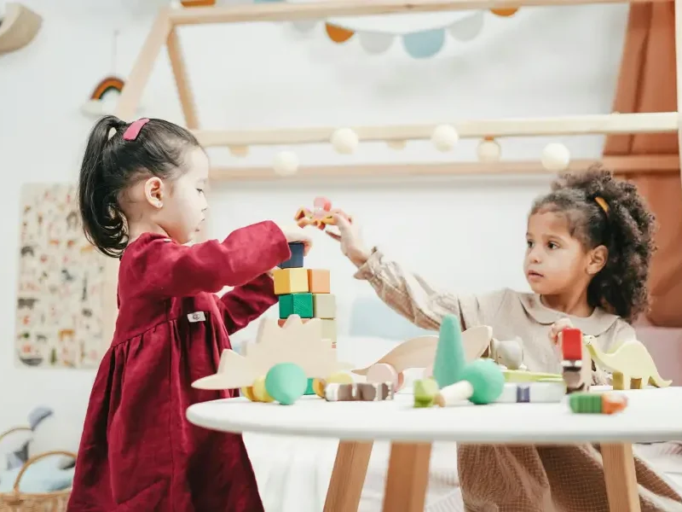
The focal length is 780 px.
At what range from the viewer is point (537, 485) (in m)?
1.14

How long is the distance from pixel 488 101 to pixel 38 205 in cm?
124

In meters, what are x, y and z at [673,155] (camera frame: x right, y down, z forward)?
(0.74, -0.22, 1.71)

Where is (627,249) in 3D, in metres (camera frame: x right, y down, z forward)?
(0.53, -0.01, 1.44)

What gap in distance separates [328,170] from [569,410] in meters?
1.28

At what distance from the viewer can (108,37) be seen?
2.14 metres

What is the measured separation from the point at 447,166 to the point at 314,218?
82cm

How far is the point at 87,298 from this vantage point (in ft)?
6.83

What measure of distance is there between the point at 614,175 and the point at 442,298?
1.89 ft

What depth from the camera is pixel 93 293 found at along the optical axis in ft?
6.82

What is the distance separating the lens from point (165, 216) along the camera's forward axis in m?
0.99

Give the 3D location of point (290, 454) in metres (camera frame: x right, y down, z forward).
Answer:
(-0.09, 0.34, 1.35)

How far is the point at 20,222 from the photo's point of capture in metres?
2.15

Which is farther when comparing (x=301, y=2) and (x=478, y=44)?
(x=478, y=44)

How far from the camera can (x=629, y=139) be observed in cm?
176

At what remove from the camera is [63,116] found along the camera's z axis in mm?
2158

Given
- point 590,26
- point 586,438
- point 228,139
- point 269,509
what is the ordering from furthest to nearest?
point 590,26 → point 228,139 → point 269,509 → point 586,438

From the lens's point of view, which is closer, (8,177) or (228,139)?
(228,139)

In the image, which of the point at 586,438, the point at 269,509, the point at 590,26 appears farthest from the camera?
the point at 590,26

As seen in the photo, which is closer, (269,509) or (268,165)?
(269,509)

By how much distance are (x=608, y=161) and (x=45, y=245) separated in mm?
1466

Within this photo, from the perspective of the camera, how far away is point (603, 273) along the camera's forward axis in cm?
146

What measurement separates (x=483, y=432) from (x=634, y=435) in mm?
98
